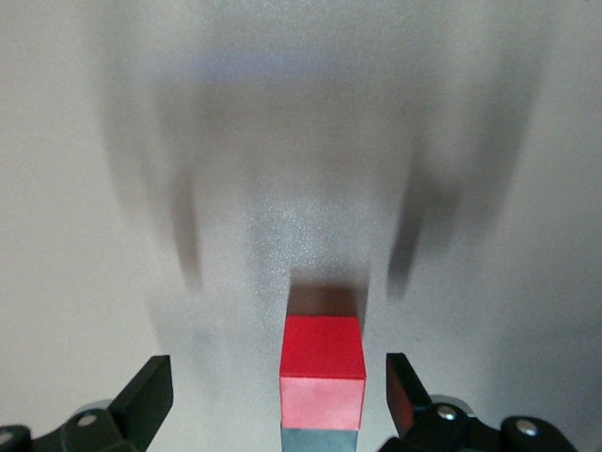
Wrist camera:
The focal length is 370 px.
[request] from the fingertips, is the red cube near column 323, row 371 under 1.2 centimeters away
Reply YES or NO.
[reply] NO
